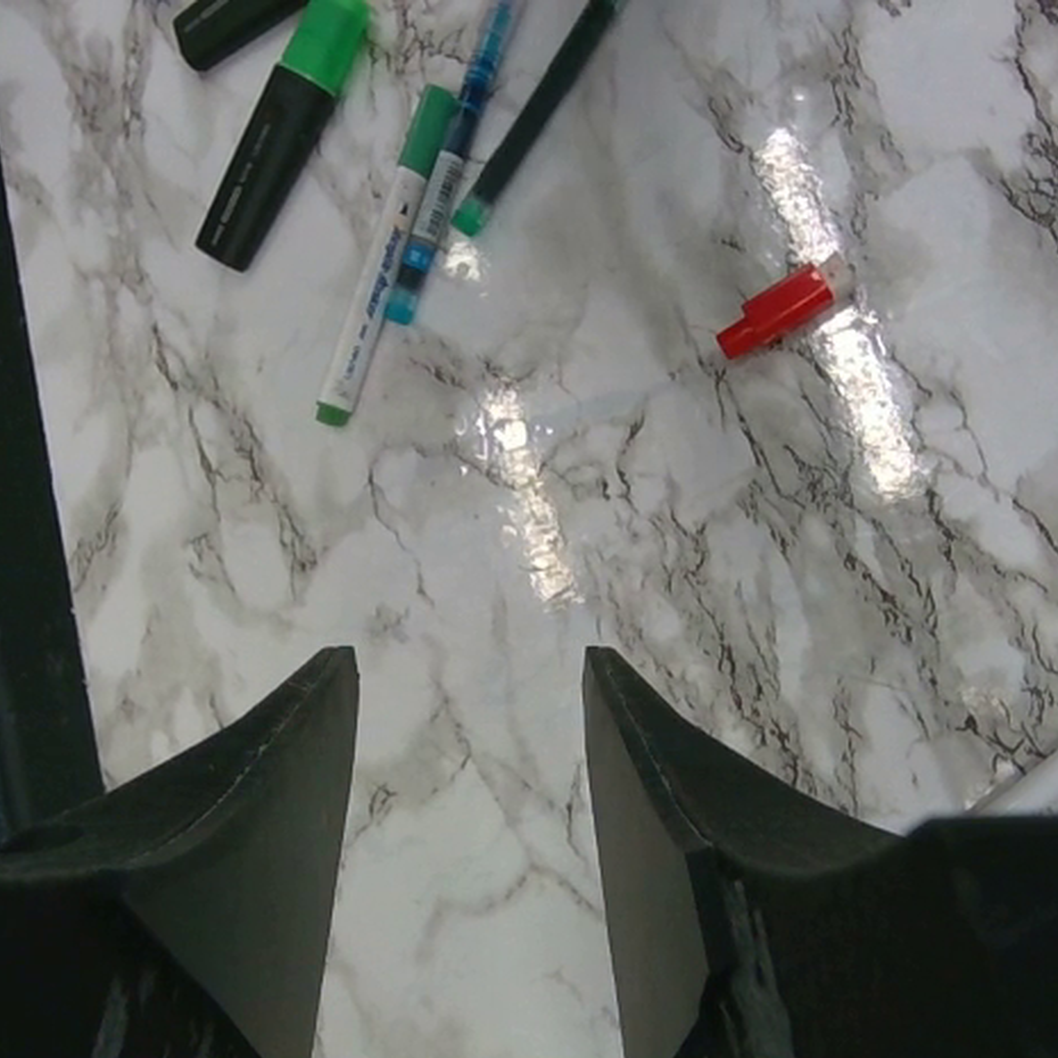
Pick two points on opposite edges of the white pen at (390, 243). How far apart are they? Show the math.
Real size ≈ 12.2 cm
Endpoints: (329, 425), (442, 89)
Size in the image = √((442 − 329)² + (425 − 89)²) = 354 px
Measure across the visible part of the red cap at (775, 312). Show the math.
Real size ≈ 4.1 cm
Endpoints: (722, 346), (846, 269)
Size in the image = √((846 − 722)² + (346 − 269)²) = 146 px
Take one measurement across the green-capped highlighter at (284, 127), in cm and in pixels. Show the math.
Real size ≈ 2.4 cm
Endpoints: (255, 114), (317, 143)
Size in the image = √((317 − 255)² + (143 − 114)²) = 68 px
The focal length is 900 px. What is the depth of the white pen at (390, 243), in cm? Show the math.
Depth = focal length × real size ÷ size in the image = 900 × 12.2 ÷ 354 = 31.0 cm
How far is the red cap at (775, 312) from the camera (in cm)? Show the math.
Depth = focal length × real size ÷ size in the image = 900 × 4.1 ÷ 146 = 25.3 cm
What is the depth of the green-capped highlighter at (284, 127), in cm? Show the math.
Depth = focal length × real size ÷ size in the image = 900 × 2.4 ÷ 68 = 31.8 cm
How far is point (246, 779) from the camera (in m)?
0.09
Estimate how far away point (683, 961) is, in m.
0.07
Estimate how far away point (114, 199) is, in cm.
37.0
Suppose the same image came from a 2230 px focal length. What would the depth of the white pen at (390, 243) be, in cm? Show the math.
Depth = focal length × real size ÷ size in the image = 2230 × 12.2 ÷ 354 = 76.9 cm
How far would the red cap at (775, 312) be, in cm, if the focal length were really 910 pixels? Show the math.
Depth = focal length × real size ÷ size in the image = 910 × 4.1 ÷ 146 = 25.6 cm
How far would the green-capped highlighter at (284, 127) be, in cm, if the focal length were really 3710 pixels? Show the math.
Depth = focal length × real size ÷ size in the image = 3710 × 2.4 ÷ 68 = 130.9 cm
